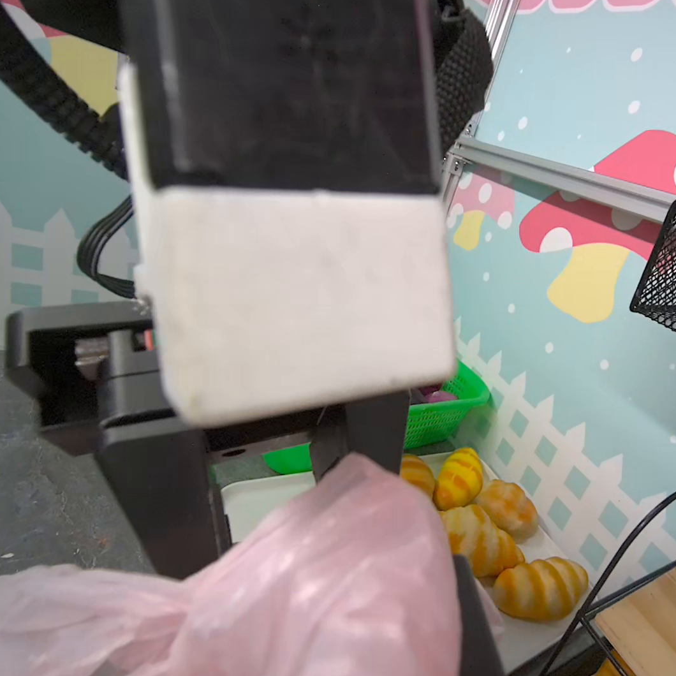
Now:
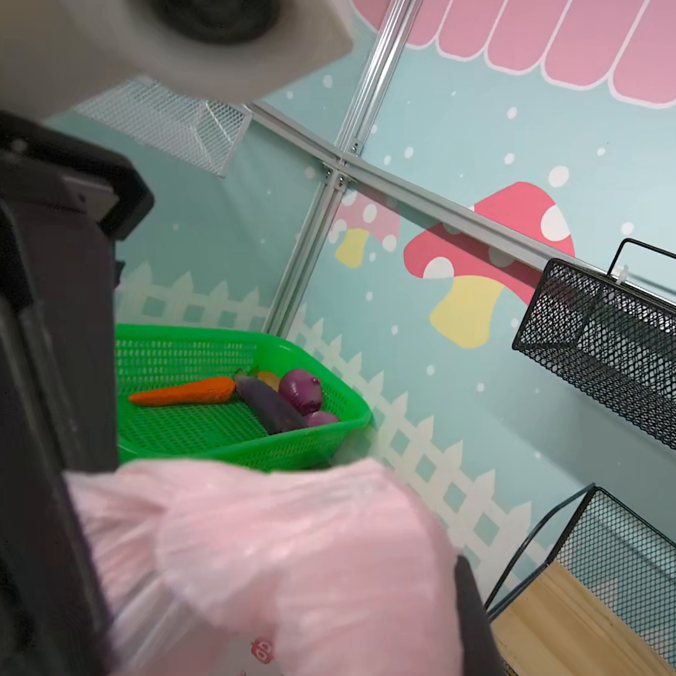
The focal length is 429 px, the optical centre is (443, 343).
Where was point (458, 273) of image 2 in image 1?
[577, 242]
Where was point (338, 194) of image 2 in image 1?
[455, 178]
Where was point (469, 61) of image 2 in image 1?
[586, 9]
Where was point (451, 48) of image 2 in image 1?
[565, 1]
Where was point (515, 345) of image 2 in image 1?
[634, 307]
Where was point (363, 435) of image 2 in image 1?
[483, 415]
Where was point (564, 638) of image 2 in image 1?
out of view
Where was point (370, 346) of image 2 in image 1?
[487, 326]
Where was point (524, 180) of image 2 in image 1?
[653, 127]
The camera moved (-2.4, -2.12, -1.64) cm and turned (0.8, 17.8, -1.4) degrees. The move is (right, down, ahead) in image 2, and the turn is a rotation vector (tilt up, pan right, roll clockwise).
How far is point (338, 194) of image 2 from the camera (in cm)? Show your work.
Same point in image 1: (455, 178)
Lens distortion: small, but non-square pixels can throw off triangulation
Depth ≈ 78.8 cm
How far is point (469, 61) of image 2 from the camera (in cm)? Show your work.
Same point in image 1: (586, 9)
Lens distortion: small, but non-square pixels can throw off triangulation
Depth ≈ 67.2 cm
